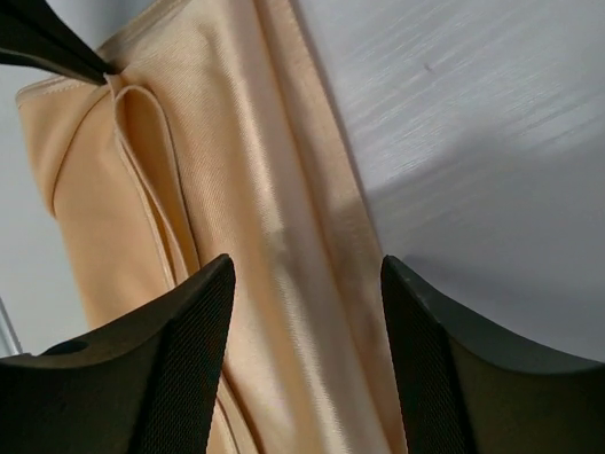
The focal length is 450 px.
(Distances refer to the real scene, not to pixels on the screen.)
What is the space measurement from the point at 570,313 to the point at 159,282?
0.570 feet

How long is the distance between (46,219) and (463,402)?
0.28 metres

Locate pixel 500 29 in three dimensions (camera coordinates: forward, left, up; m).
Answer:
(0.119, -0.054, 0.054)

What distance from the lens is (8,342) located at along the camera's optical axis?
0.36 m

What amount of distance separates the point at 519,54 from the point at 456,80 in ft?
0.06

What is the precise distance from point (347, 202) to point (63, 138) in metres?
0.16

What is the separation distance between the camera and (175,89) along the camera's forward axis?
0.18 metres

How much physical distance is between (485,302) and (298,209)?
0.07 m

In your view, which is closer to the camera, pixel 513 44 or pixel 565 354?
pixel 565 354

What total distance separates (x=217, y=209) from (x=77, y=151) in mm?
92

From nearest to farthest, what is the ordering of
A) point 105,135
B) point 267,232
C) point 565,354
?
1. point 565,354
2. point 267,232
3. point 105,135

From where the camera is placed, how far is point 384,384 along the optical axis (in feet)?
0.55

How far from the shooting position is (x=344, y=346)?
0.554 feet

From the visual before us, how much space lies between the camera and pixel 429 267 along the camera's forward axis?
14.8 centimetres

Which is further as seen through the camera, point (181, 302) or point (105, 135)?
point (105, 135)

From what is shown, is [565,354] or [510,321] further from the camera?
[510,321]

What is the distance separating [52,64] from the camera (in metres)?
0.18

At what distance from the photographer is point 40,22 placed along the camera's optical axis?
0.548ft

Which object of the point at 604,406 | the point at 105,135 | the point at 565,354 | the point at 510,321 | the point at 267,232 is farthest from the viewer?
the point at 105,135

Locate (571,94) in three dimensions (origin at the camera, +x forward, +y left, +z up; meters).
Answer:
(0.114, -0.071, 0.035)

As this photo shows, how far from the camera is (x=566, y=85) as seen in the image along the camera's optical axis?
0.11 m

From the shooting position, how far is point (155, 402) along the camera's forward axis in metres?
0.08

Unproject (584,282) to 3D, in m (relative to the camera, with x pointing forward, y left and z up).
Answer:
(0.123, -0.079, -0.016)
